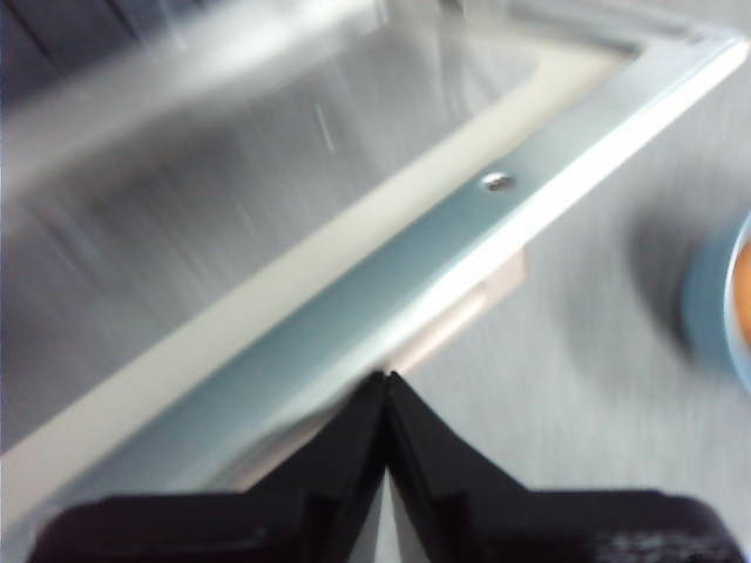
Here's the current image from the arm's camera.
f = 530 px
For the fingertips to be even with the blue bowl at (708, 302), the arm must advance 17 cm.
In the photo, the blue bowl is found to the right of the gripper.
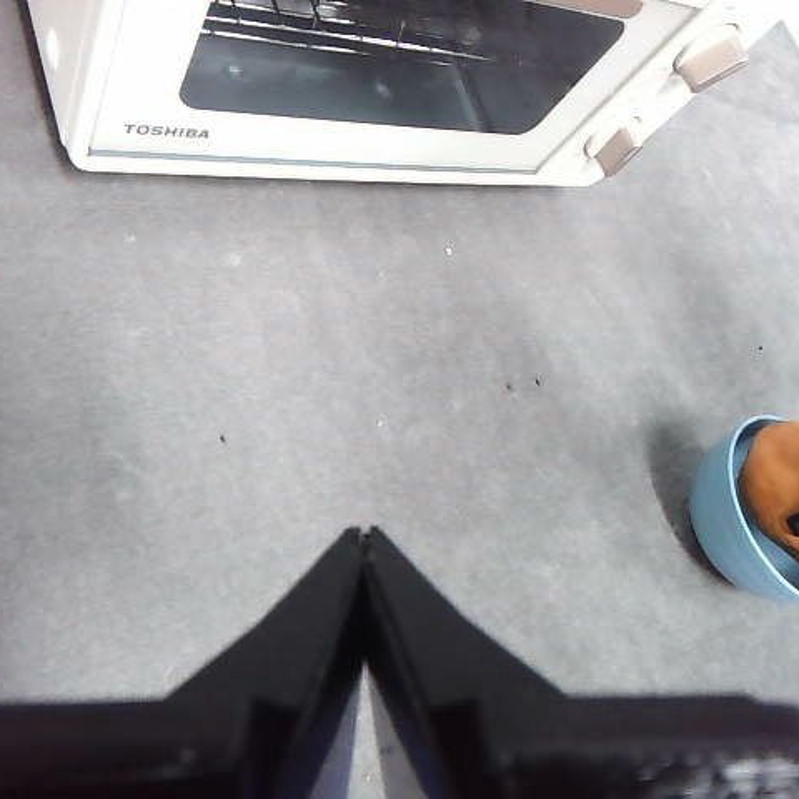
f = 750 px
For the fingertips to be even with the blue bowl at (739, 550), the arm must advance 28 cm.
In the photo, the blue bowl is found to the right of the gripper.
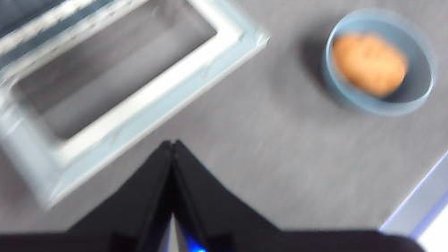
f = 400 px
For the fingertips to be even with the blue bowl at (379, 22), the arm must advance 36 cm.
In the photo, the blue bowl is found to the right of the gripper.
